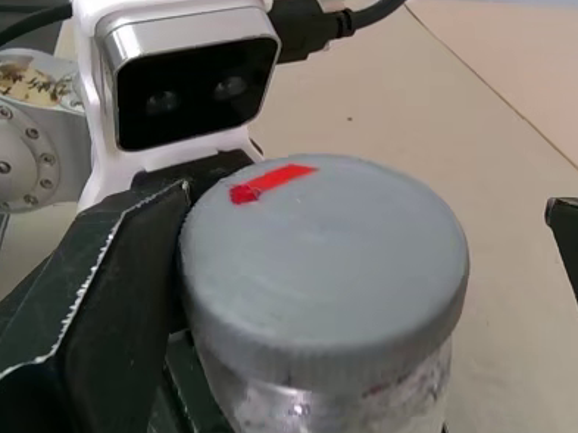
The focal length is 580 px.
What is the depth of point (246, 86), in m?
0.15
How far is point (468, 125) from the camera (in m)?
0.48
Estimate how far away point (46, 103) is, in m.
0.22
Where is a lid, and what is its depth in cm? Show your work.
Pixel: (322, 248)
Opposite edges: (181, 266), (465, 278)
Size in the image = sqrt((465 - 181)^2 + (278 - 266)^2) = 284 px
True size ≈ 4.3 cm
Distance = focal length * true size / size in the image = 580 * 4.3 / 284 = 8.8 cm
